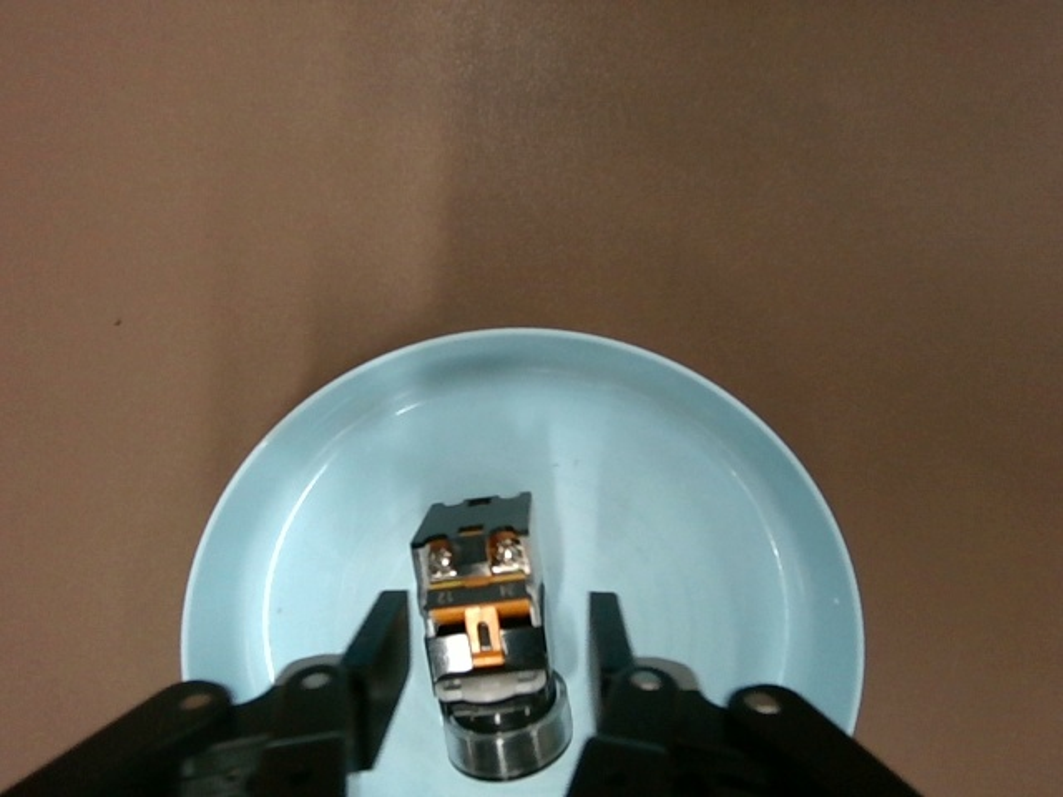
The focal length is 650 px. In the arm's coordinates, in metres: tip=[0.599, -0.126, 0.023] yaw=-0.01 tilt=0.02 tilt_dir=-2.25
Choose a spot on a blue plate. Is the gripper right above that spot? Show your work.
Blue plate: at (673, 505)
Where the gripper would land: (496, 648)
Offset right in the image ≈ 0.050 m
Offset up in the image ≈ 0.031 m
Image right, in the arm's axes = (cos(yaw), sin(yaw)) = (cos(-0.01), sin(-0.01)) = (1.000, -0.010)
Image up, in the arm's axes = (-sin(yaw), cos(yaw)) = (0.010, 1.000)
Move = offset right * image right + offset up * image up = 0.050 * (1.000, -0.010) + 0.031 * (0.010, 1.000) = (0.050, 0.030) m
New position = tip + move = (0.599, -0.126) + (0.050, 0.030) = (0.649, -0.096) m
Length of the move = sqrt(0.050^2 + 0.030^2) = 0.058 m
Lined up (within 0.02 m)? 0.058 >= 0.02, so no
